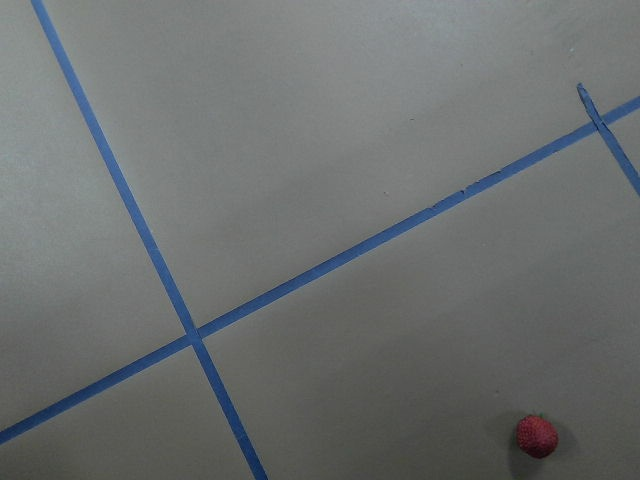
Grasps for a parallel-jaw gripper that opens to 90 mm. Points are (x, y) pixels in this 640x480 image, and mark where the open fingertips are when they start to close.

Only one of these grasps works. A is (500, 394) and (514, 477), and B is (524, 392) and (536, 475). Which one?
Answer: B

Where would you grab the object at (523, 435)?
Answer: [[514, 460], [549, 406]]

